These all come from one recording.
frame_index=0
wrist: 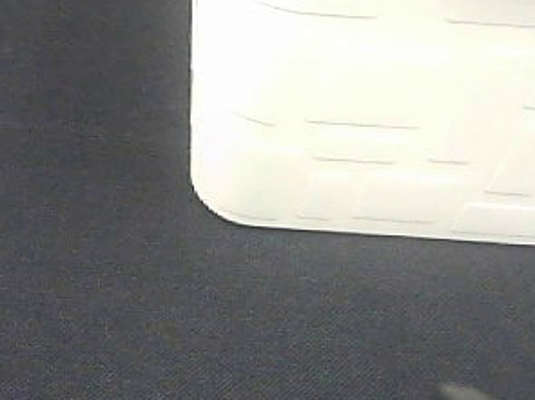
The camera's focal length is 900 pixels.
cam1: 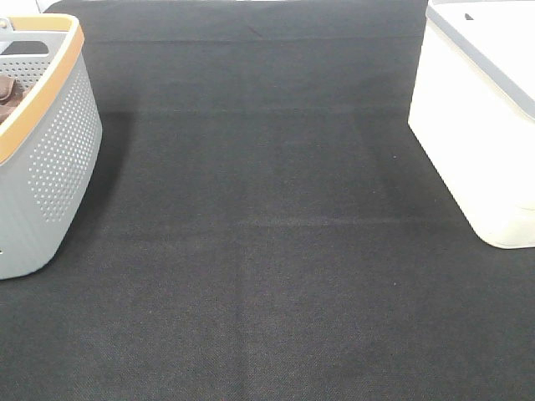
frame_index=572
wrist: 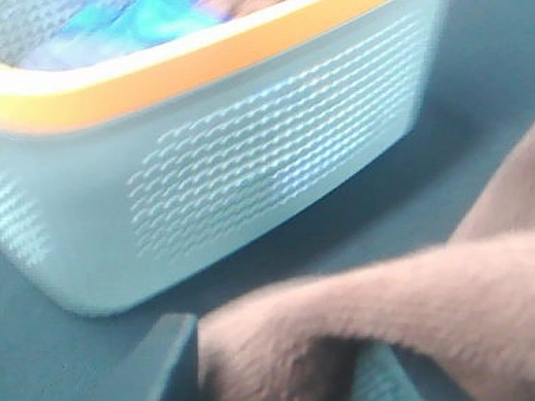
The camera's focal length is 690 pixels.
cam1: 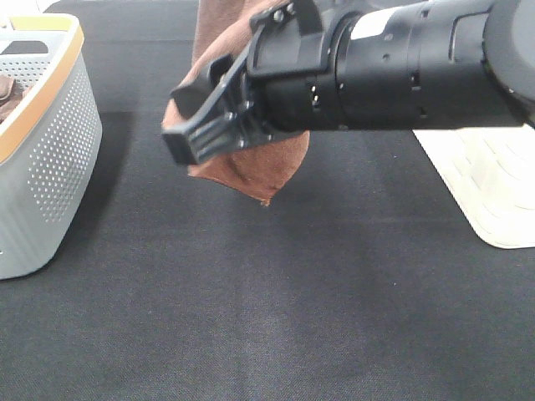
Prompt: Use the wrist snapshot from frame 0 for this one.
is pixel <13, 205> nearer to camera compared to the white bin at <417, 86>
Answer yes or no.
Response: no

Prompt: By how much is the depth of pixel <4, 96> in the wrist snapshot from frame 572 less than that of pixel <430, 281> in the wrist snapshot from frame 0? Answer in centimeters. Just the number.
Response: 9.8

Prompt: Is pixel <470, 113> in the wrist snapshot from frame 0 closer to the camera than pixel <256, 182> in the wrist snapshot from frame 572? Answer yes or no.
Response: yes

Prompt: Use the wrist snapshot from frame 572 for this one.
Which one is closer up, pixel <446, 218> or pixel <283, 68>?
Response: pixel <283, 68>

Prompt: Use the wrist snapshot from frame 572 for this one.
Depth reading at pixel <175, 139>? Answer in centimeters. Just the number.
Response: 36.5

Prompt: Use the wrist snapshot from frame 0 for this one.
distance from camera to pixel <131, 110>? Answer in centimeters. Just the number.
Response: 43.6

